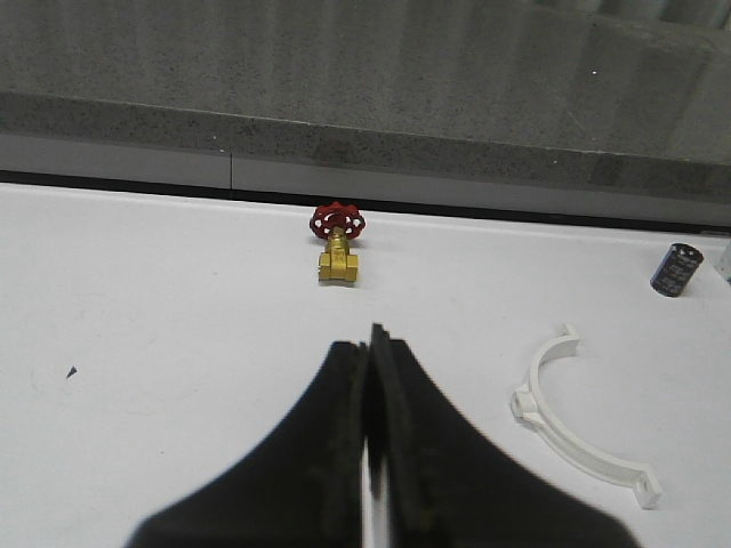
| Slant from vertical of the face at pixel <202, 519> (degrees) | 51 |
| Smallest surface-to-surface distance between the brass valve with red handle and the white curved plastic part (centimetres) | 15.9 |
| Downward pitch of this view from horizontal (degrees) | 40 |
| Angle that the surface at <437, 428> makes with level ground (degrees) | 32 |
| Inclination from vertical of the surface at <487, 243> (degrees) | 90 |
